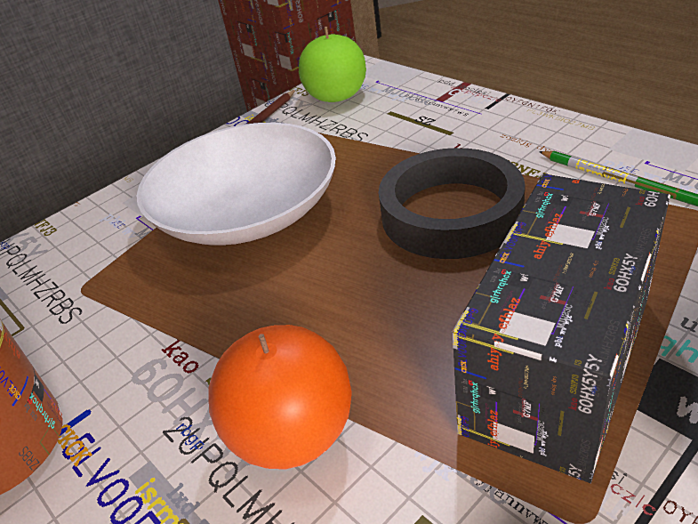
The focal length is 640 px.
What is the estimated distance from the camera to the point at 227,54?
90.4 cm

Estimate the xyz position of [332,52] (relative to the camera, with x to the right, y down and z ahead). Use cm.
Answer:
(-1.5, -18.6, 57.0)

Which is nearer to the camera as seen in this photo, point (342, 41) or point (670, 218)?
point (670, 218)

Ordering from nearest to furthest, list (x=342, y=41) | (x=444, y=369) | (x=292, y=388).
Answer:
(x=292, y=388) → (x=444, y=369) → (x=342, y=41)

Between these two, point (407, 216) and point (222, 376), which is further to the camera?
point (407, 216)

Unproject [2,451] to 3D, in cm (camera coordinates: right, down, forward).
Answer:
(-16.7, 9.1, 30.7)

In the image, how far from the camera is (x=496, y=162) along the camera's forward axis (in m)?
0.45

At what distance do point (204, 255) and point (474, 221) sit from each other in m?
0.19

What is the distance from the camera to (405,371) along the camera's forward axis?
0.35 metres

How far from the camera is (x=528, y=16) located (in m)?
2.62

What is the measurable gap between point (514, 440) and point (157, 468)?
0.18 meters

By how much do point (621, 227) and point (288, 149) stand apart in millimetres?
288

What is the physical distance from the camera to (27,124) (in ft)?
2.47

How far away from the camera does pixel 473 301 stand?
278 millimetres

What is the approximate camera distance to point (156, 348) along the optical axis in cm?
39.0

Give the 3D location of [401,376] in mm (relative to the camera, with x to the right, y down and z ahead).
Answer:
(28, 62, 347)

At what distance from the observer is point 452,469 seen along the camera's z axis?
0.989 ft

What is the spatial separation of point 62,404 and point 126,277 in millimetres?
108

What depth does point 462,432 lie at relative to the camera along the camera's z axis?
0.31 metres

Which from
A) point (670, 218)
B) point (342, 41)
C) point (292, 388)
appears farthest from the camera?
point (342, 41)

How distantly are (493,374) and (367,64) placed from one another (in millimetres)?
474

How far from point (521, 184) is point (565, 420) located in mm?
199
